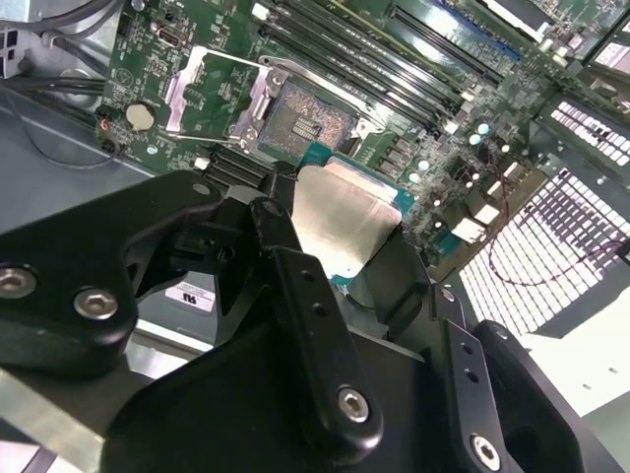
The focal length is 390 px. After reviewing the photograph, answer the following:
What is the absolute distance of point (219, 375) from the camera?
2.52 inches

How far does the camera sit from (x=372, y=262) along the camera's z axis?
155 millimetres

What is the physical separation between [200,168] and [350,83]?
12.7cm

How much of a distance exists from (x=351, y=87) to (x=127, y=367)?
252 millimetres

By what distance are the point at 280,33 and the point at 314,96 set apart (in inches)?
1.83

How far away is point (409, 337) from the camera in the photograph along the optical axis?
111mm

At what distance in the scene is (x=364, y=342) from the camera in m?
0.09

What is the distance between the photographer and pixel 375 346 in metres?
0.09

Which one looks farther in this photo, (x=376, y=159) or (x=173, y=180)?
(x=376, y=159)

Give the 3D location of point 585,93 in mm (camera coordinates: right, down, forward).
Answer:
(154, -80, 219)

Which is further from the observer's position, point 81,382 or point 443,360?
point 443,360

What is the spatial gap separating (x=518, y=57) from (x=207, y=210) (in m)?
0.25

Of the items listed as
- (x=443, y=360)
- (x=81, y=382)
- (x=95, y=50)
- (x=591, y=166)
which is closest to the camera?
(x=81, y=382)

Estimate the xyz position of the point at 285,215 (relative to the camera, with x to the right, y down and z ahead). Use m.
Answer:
(-0.008, -0.005, 0.111)

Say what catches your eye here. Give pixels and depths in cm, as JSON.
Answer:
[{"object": "cpu cover", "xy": [202, 89], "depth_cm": 28.1}]

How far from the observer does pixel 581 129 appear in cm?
24.7

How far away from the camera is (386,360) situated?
0.282 ft

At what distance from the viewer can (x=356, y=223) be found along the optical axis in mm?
147
